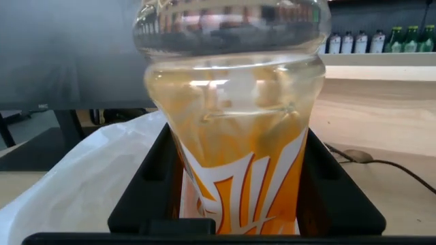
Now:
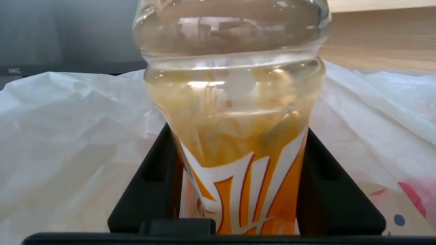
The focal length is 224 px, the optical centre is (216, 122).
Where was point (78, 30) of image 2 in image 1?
[94, 78]
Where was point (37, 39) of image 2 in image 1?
[62, 83]
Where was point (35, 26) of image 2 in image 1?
[61, 74]
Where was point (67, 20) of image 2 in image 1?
[86, 71]
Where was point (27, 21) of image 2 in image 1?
[56, 71]
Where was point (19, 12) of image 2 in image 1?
[51, 65]
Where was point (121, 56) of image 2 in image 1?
[125, 96]
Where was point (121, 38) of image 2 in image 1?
[125, 84]
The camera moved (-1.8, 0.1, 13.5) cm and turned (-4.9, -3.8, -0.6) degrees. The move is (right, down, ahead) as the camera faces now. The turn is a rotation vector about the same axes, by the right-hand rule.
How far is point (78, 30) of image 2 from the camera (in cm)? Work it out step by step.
Same point in image 1: (94, 78)
Lens distortion: small
With the camera's turn undone = (94, 78) rotated by (4.9, 3.8, 0.6) degrees = (111, 58)
Parallax in x = 111 - 78 = 33 px
Pixels from centre = 111 - 216 = -105 px
Depth = (focal length · move right - pixels from centre · move ahead) / parallax = (224 · (-1.8) - (-105) · 13.5) / 33 = (-403.2 - (-1417.5)) / 33 = 1014.3 / 33 = 30.7 cm
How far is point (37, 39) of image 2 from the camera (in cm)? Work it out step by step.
Same point in image 1: (62, 83)
Lens distortion: small
With the camera's turn undone = (62, 83) rotated by (4.9, 3.8, 0.6) degrees = (81, 63)
Parallax in x = 81 - 37 = 44 px
Pixels from centre = 81 - 216 = -135 px
Depth = (focal length · move right - pixels from centre · move ahead) / parallax = (224 · (-1.8) - (-135) · 13.5) / 44 = (-403.2 - (-1822.5)) / 44 = 1419.3 / 44 = 32.3 cm
